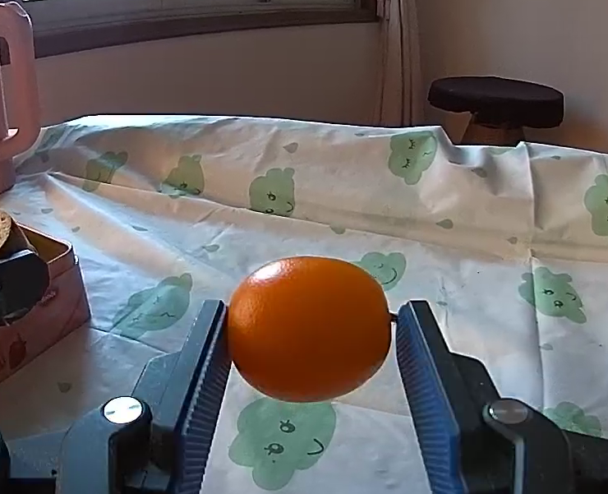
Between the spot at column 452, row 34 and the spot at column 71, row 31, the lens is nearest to the spot at column 71, row 31.
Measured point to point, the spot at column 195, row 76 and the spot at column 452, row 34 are one hundred forty-six centimetres apart.
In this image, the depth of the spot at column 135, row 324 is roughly twenty-nine centimetres.
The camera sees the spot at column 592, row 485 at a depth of seven centimetres.
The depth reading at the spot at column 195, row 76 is one hundred fifty-four centimetres.
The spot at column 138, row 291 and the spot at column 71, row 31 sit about one hundred sixteen centimetres from each other.
